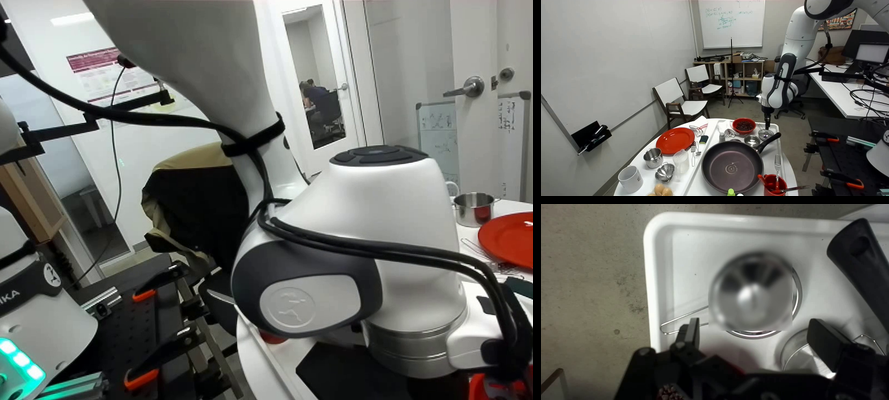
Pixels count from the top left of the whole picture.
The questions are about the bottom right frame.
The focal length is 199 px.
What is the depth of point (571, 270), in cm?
108.1
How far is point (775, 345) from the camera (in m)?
0.26
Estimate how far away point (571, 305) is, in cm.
115.3
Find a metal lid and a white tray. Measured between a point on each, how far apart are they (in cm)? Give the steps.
Metal lid: pixel (752, 304), depth ≈ 22.2 cm
White tray: pixel (651, 285), depth ≈ 22.4 cm
Difference across the image ≈ 11.4 cm
Depth difference = 22.4 − 22.2 = 0.2 cm
Straight-line distance = √(difference across the image² + depth difference²) = √(11.4² + 0.2²) = 11.4 cm
